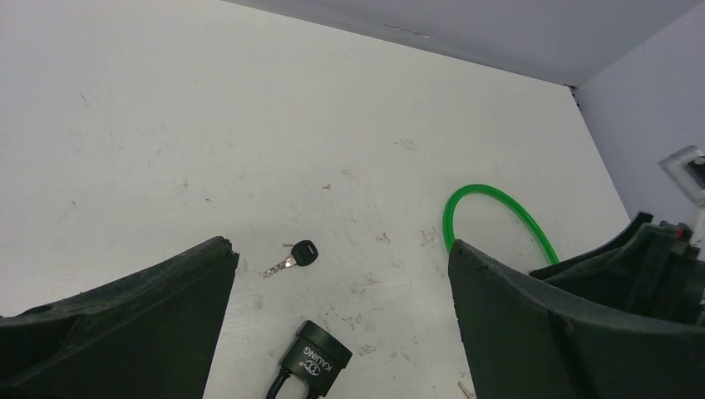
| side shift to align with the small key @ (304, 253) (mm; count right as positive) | -47 |
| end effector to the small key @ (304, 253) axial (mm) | 126 |
